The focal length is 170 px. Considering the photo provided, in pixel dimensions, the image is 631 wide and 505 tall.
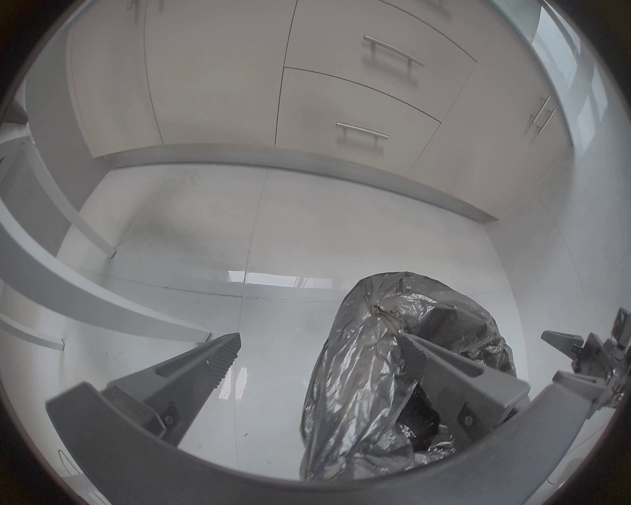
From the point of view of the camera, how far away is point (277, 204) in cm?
48.8

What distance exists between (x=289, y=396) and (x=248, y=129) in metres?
0.644

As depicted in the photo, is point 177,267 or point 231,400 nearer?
point 231,400

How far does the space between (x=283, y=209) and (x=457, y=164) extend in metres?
0.638

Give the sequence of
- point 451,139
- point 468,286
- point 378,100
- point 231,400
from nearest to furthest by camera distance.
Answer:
point 231,400 < point 378,100 < point 451,139 < point 468,286

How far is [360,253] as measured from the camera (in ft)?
1.520

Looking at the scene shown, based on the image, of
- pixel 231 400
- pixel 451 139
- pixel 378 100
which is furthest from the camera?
pixel 451 139

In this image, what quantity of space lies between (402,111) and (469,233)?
73.4cm

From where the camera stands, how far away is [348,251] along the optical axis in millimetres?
457

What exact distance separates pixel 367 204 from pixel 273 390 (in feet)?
1.959

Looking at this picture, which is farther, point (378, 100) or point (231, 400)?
point (378, 100)

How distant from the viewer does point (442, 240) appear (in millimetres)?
594

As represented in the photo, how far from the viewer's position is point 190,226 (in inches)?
15.30

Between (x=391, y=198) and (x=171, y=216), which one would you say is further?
(x=391, y=198)

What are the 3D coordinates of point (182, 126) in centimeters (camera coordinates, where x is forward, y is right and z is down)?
(34.1, -38.4, -36.8)

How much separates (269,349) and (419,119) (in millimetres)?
686

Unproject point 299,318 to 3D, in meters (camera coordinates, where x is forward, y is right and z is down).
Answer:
(0.343, -0.033, 0.136)

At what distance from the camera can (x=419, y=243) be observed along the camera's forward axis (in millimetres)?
548

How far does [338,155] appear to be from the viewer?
48.3 cm

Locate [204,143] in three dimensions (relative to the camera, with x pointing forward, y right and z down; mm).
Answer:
(411, -343, -338)

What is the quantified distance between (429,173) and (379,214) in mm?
251

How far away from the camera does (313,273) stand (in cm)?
40.3

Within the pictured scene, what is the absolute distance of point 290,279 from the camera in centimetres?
38.2
